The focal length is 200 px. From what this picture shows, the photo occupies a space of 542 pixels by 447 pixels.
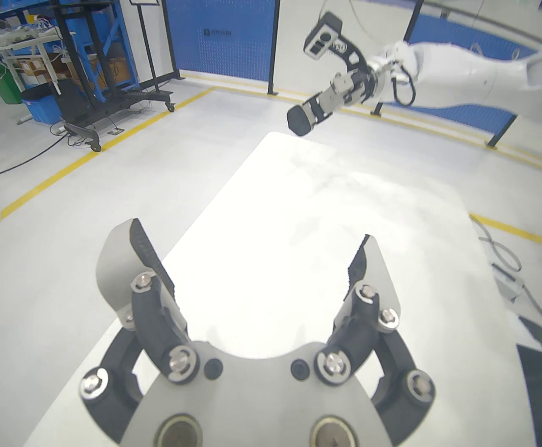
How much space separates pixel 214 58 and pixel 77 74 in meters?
1.84

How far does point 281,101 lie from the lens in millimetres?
2628

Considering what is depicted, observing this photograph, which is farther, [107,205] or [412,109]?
[412,109]

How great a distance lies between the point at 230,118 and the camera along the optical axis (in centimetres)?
218.1

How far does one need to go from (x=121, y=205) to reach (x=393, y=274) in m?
1.43

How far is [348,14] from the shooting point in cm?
193.0

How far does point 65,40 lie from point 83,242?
161.9cm

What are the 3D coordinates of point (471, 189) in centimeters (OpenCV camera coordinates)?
(185.8, -33.5, 165.1)

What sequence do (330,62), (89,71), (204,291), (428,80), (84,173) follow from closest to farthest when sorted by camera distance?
(204,291)
(428,80)
(84,173)
(89,71)
(330,62)

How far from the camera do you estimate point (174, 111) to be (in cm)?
222.6

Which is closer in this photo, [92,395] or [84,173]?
[92,395]

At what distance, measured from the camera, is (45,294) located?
33.52 inches

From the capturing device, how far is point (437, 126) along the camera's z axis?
2443 mm

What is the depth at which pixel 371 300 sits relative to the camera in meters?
0.08

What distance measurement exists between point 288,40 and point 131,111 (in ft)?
6.58

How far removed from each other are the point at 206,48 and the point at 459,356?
3712 millimetres

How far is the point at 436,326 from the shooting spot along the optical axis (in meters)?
0.30

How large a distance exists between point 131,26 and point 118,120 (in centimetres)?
122.3

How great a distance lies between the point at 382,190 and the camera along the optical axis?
516mm

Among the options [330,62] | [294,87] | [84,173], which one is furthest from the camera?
[294,87]

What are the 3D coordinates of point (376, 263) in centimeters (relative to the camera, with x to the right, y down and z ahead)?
(5.8, 1.8, 9.9)

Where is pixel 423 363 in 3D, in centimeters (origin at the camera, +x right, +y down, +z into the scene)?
(22.6, 18.8, 26.1)

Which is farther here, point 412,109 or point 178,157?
point 412,109
